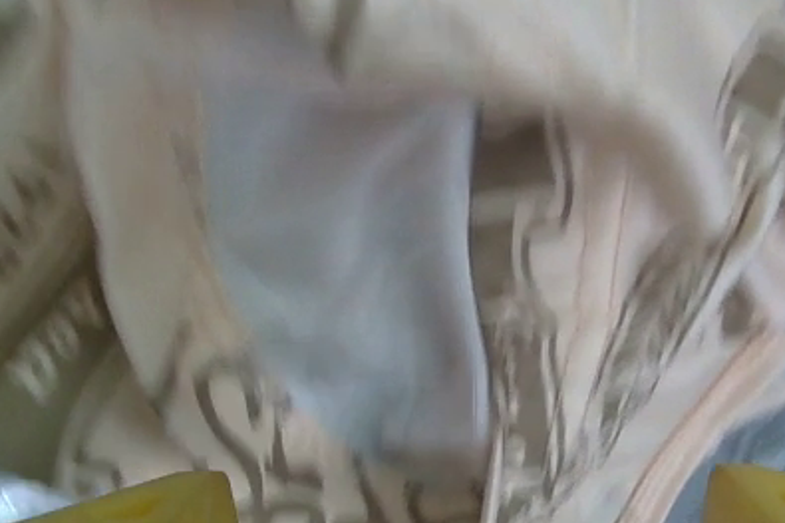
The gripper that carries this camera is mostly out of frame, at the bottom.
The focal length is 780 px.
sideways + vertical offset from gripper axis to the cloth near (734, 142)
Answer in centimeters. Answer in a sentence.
The in-plane displacement from the gripper axis to the cloth near (734, 142) amounts to 4.1 cm right and 3.0 cm up.
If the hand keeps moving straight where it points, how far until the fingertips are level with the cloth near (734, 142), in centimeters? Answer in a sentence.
Along where the gripper points, the separation between its tips and the cloth near (734, 142) is 4.5 cm.
